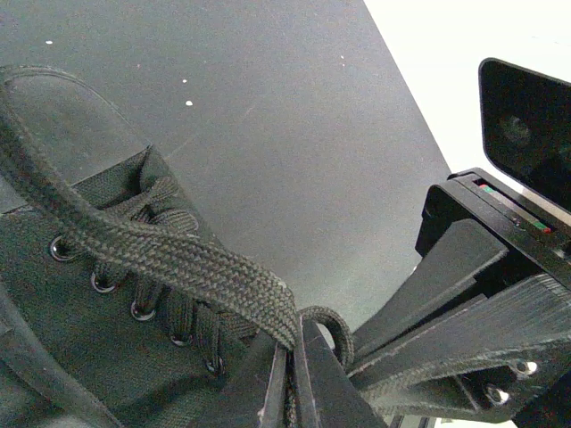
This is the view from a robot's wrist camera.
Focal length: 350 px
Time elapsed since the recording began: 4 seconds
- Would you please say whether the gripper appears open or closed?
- The gripper appears closed, or nearly so, with its fingertips at the lace.
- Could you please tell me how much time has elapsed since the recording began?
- 4 seconds
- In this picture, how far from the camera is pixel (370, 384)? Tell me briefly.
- The camera is 99 mm from pixel (370, 384).
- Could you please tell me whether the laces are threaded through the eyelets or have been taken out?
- The laces are threaded through the eyelets.
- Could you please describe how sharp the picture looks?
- The picture is a little soft and grainy, but the main shapes are still clear.
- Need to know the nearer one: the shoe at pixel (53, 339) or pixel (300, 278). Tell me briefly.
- The shoe at pixel (53, 339).
